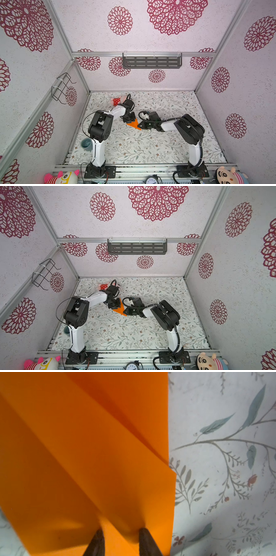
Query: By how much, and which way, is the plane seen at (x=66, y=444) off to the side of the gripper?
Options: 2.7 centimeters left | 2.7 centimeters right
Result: 2.7 centimeters left
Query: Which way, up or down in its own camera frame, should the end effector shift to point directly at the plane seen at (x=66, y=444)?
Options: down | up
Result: up
